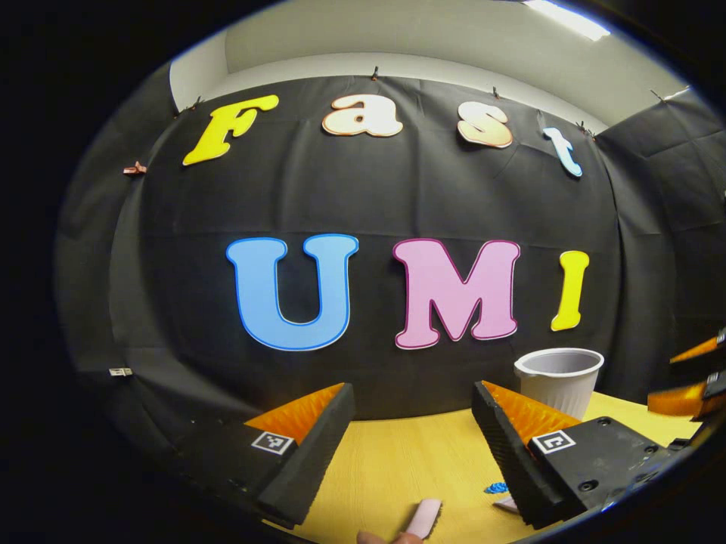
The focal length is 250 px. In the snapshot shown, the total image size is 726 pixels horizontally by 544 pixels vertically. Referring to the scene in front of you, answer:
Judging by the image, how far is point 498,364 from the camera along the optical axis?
0.550m

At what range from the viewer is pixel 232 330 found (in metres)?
0.524

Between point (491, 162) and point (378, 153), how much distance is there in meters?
0.318

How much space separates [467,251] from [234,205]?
583mm

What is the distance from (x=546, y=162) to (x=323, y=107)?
70.4 cm

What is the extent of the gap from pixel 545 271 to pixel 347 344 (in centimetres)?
58.3

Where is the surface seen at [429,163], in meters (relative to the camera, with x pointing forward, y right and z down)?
(0.529, 0.152, -0.308)

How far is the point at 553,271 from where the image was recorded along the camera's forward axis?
0.539 meters

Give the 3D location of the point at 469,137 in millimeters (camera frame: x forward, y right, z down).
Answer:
(536, 276, -437)

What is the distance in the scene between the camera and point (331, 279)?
1.709ft

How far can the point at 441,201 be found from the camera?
1.741ft

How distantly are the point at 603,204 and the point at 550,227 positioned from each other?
1.106ft

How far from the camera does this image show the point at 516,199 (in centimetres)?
54.1

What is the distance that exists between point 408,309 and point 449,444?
1.362 feet

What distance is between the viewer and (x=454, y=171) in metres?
0.531

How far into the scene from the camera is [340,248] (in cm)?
52.2

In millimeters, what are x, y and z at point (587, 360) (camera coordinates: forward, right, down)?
(351, 523, 244)

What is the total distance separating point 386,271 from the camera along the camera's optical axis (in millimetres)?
533
